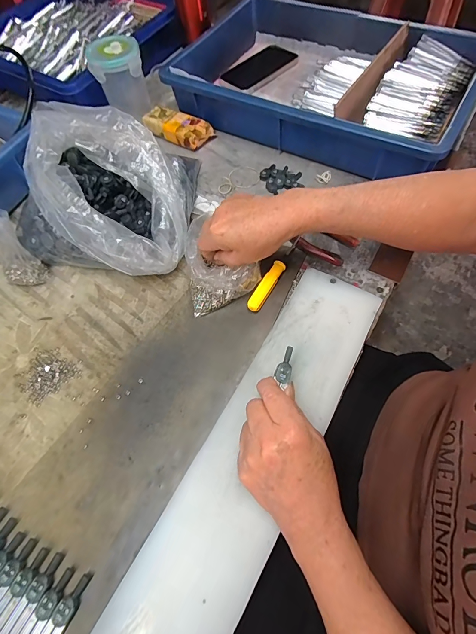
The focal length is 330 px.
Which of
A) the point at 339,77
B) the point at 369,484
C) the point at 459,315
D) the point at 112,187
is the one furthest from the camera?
the point at 459,315

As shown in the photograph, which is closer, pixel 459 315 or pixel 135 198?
pixel 135 198

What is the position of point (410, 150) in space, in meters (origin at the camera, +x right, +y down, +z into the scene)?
(0.203, -0.196, 0.381)

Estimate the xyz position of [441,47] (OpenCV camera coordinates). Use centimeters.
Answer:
(30.4, -40.1, 47.7)

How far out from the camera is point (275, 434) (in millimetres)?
258

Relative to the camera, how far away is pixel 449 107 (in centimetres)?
44.9

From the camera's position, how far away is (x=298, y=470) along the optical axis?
25.0cm

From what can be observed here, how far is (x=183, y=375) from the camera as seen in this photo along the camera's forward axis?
35.6 cm

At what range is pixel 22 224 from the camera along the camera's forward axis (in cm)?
41.3

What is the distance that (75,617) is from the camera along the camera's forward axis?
0.866 ft

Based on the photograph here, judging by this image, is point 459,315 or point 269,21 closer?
point 269,21

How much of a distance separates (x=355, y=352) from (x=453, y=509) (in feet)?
0.507

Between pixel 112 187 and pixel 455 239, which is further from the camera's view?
pixel 112 187

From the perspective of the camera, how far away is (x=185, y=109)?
52.0 cm

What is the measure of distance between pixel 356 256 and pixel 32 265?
401 mm

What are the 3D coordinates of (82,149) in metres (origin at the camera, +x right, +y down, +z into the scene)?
(-0.192, -0.208, 0.407)

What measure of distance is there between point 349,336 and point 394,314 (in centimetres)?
78.7

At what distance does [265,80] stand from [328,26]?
13.9 centimetres

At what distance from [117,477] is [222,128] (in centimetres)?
50.5

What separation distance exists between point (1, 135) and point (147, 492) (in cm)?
52.8

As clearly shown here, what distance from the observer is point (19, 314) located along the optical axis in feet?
1.320

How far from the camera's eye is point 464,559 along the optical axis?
20.1cm

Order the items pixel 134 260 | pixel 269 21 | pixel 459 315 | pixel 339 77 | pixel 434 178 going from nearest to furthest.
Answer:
pixel 434 178 < pixel 134 260 < pixel 339 77 < pixel 269 21 < pixel 459 315
